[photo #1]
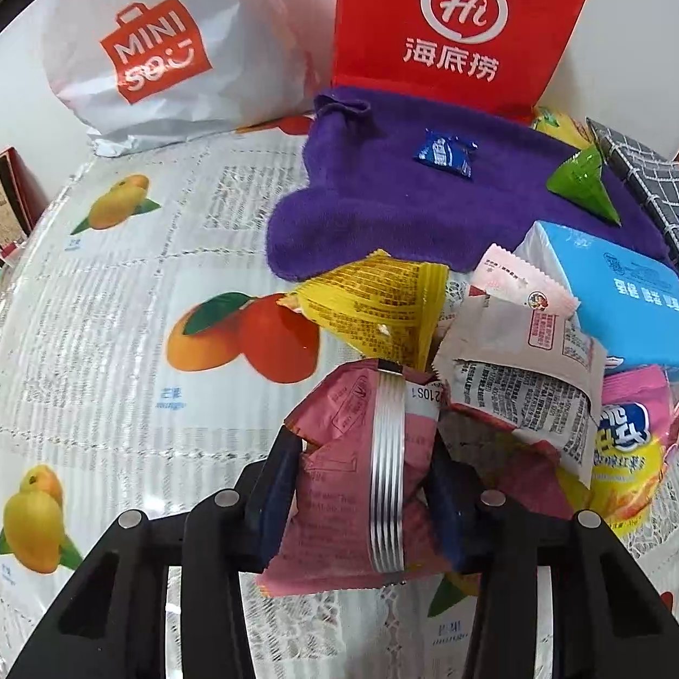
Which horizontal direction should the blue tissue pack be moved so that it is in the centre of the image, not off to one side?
Left
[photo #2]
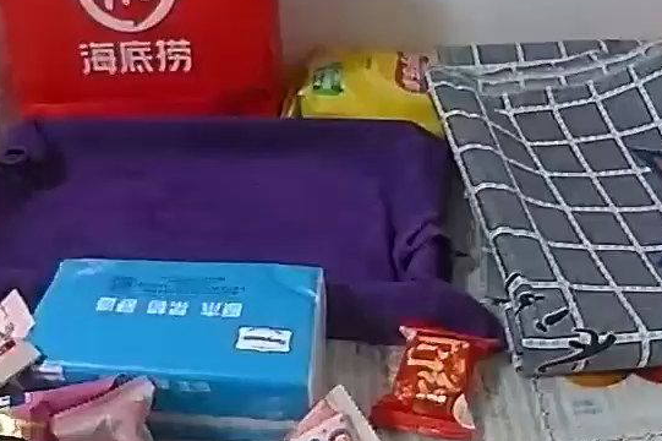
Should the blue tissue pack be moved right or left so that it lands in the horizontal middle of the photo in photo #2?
Right
